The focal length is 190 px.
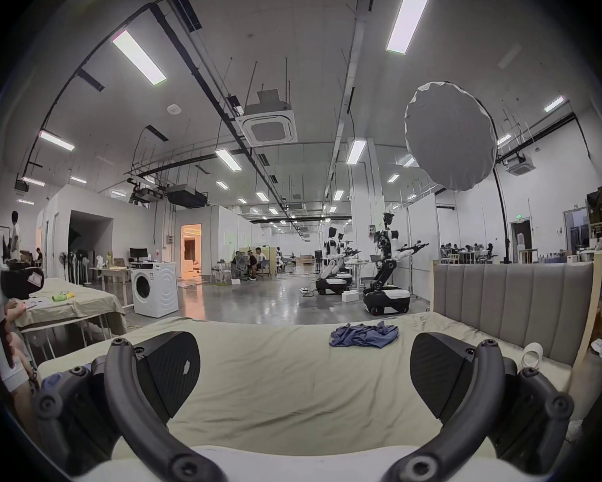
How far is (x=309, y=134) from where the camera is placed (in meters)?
6.38

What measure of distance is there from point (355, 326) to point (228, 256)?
7.28 meters

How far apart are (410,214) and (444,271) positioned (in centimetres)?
268.0

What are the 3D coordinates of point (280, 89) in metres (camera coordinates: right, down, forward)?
(-0.588, -4.175, 4.176)

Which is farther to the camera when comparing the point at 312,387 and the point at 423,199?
the point at 423,199

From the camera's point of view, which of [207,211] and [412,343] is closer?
[412,343]

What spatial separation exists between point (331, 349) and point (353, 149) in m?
4.58

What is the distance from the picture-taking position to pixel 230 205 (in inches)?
330.66

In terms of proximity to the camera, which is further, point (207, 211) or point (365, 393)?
point (207, 211)

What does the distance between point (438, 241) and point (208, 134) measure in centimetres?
730.8

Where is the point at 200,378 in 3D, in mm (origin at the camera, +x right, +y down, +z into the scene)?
(-363, 487, 500)

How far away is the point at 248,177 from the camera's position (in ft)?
25.85

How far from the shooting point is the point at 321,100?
183.12 inches

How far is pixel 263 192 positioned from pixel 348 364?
816.6 cm

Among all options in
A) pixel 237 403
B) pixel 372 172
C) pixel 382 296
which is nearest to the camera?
pixel 237 403

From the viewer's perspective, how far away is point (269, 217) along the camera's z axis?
28.732 feet

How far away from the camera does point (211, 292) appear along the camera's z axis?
474.8cm

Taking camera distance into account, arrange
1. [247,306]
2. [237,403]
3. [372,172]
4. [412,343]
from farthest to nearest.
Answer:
[372,172] → [247,306] → [412,343] → [237,403]

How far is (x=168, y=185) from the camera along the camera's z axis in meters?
6.44

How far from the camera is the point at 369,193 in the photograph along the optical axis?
6.48m

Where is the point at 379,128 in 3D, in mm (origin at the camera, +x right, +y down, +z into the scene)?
(2844, -4144, 5846)

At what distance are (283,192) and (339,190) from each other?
2836mm

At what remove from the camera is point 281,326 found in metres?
1.11
